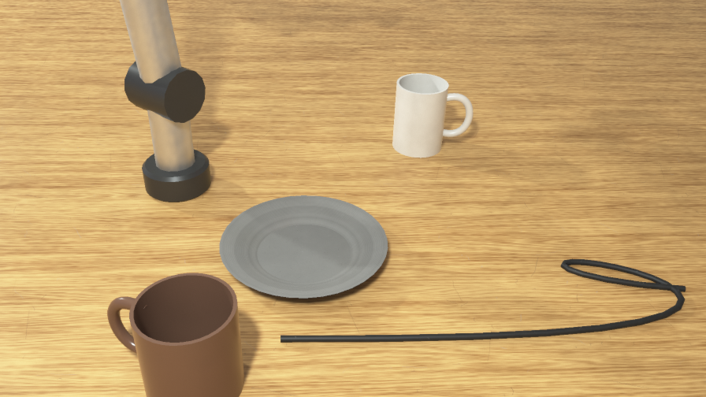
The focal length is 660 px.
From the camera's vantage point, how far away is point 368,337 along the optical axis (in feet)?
1.934

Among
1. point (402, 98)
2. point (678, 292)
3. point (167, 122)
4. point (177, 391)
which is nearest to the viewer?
point (177, 391)

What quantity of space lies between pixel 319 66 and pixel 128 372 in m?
0.696

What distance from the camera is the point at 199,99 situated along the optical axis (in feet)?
2.403

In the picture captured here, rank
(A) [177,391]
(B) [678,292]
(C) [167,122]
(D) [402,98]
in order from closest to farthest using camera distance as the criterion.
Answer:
(A) [177,391] < (B) [678,292] < (C) [167,122] < (D) [402,98]

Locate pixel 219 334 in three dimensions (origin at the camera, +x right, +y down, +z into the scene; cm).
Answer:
(-9.8, 10.0, 48.1)

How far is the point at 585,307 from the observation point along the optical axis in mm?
639

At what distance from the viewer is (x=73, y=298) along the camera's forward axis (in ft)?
2.064

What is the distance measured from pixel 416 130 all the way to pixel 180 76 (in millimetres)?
310

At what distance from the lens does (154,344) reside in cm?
47.0

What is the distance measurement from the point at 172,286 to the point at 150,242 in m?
0.189

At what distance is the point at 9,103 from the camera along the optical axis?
3.198ft

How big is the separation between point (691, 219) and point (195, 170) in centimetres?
58.5

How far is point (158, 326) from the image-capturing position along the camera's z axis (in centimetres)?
54.1

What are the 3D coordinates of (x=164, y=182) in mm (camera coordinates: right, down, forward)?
(-216, -18, 750)

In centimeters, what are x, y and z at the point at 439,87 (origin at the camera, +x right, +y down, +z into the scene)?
(11.5, -14.7, 87.4)

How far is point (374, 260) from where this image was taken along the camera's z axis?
666mm

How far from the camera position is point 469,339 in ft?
1.952

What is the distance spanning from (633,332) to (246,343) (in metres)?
0.359

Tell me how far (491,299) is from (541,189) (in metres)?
0.227

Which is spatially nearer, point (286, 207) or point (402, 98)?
point (286, 207)

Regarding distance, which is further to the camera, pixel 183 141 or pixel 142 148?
pixel 142 148
